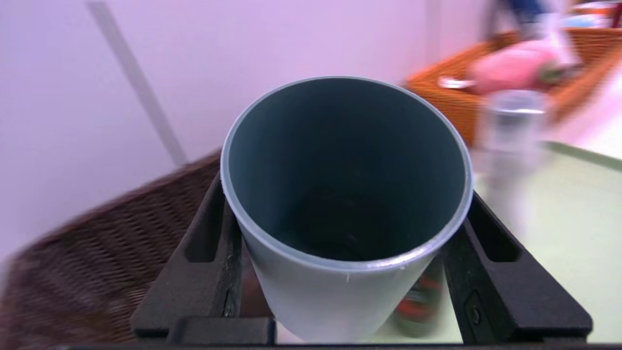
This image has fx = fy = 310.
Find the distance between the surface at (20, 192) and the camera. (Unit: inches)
The camera is 11.2 in from the surface at (20, 192).
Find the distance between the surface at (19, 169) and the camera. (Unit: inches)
The camera is 11.0 in from the surface at (19, 169).
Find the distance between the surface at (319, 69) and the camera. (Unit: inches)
The camera is 15.7 in from the surface at (319, 69).
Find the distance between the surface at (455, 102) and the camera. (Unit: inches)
The camera is 16.3 in from the surface at (455, 102).
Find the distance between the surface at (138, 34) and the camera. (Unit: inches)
The camera is 11.2 in from the surface at (138, 34).
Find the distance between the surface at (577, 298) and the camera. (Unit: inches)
The camera is 9.8 in from the surface at (577, 298).
